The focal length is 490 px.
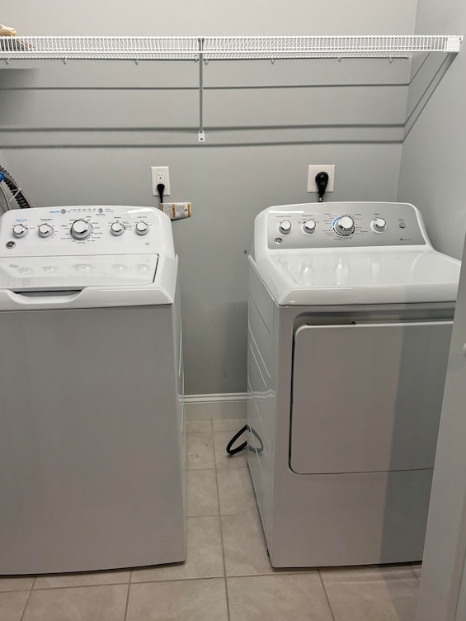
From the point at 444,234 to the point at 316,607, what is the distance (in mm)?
1358

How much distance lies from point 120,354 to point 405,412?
0.84 meters

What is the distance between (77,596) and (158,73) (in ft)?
6.36

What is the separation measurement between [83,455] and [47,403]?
0.64 ft

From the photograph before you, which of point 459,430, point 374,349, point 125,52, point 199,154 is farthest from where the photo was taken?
point 199,154

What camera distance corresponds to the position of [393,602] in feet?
4.76

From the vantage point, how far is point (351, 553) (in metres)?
1.55

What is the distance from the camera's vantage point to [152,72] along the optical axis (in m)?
2.02

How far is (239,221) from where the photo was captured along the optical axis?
7.28ft

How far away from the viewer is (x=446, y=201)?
1.82 meters

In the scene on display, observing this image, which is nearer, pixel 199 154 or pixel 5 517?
pixel 5 517

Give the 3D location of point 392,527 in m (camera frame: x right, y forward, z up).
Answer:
(0.50, 1.53, -0.69)

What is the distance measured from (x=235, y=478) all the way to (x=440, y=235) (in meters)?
1.27

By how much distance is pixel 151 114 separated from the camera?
6.75 ft

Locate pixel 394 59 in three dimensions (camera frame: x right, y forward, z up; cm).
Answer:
(67, 206, 104)

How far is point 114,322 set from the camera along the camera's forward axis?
1.33 metres

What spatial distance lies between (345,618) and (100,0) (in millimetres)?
2327

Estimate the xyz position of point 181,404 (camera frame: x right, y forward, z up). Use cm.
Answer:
(-17, 163, -32)

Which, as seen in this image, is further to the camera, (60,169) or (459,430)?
(60,169)

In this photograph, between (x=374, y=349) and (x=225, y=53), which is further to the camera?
(x=225, y=53)

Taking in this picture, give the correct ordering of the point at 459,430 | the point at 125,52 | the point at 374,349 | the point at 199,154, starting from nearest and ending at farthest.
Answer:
the point at 459,430 → the point at 374,349 → the point at 125,52 → the point at 199,154

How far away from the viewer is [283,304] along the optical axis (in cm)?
129

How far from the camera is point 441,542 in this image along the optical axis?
113 cm
